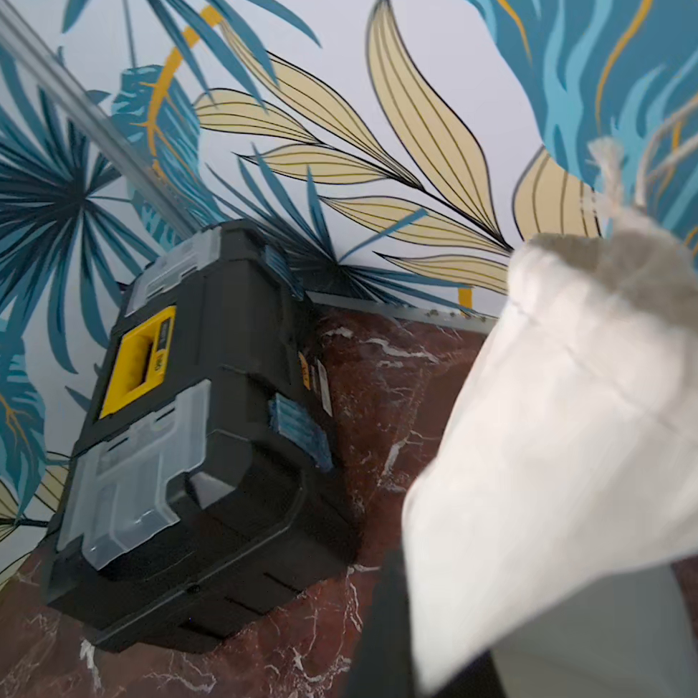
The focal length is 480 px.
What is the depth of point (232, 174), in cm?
65.9
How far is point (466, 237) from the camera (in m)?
0.51
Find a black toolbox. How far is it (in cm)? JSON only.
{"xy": [202, 521], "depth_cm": 34.7}
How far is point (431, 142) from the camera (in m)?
0.44
